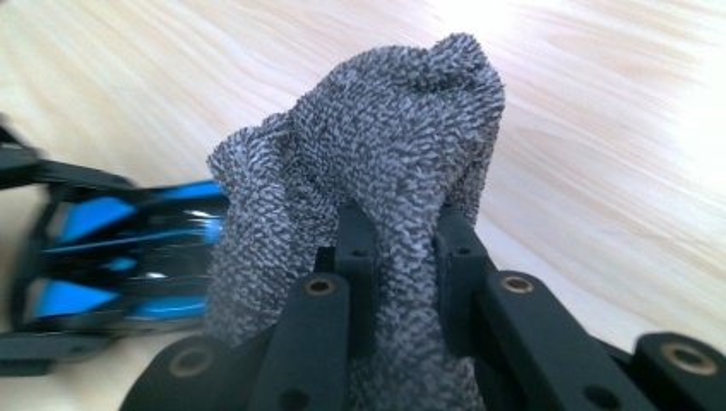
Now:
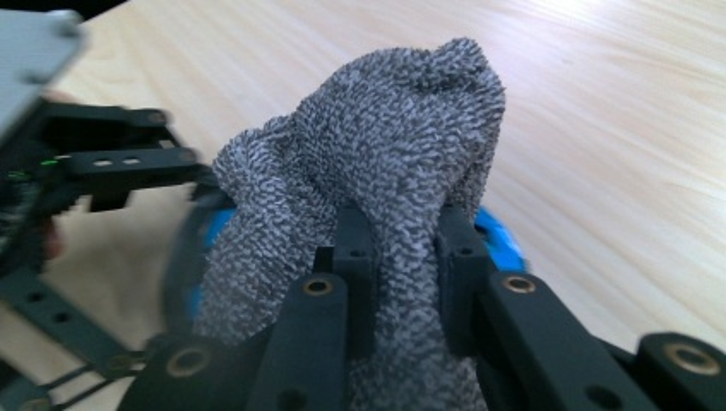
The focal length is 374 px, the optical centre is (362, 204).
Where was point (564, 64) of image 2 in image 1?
[432, 18]
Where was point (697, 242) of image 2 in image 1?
[540, 179]
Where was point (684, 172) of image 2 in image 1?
[534, 113]
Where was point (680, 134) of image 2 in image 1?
[534, 76]
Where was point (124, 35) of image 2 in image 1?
out of view
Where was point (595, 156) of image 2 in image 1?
hidden
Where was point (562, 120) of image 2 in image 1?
hidden
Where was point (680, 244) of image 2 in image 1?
[525, 182]
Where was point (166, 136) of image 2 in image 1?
[8, 136]
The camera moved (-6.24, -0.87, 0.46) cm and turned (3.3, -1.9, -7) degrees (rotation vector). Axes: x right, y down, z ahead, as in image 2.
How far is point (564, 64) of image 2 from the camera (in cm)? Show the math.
In image 1: (432, 18)
Lens distortion: small
With the camera's turn undone = (432, 18) rotated by (-3.3, 1.9, 7) degrees = (463, 53)
Parallax in x = 463 − 564 = -101 px
Pixels from centre = 463 − 362 = 101 px
Depth = (focal length × move right − pixels from centre × move ahead) / parallax = (374 × (-6.24) − 101 × 0.46) / (-101) = (-2333.76 − 46.46) / (-101) = -2380.22 / (-101) = 23.6 cm
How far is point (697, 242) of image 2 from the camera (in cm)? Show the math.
In image 1: (540, 179)
Lens distortion: small
With the camera's turn undone = (540, 179) rotated by (-3.3, 1.9, 7) degrees = (556, 223)
Parallax in x = 556 − 697 = -141 px
Pixels from centre = 556 − 362 = 194 px
Depth = (focal length × move right − pixels from centre × move ahead) / parallax = (374 × (-6.24) − 194 × 0.46) / (-141) = (-2333.76 − 89.24) / (-141) = -2423 / (-141) = 17.2 cm
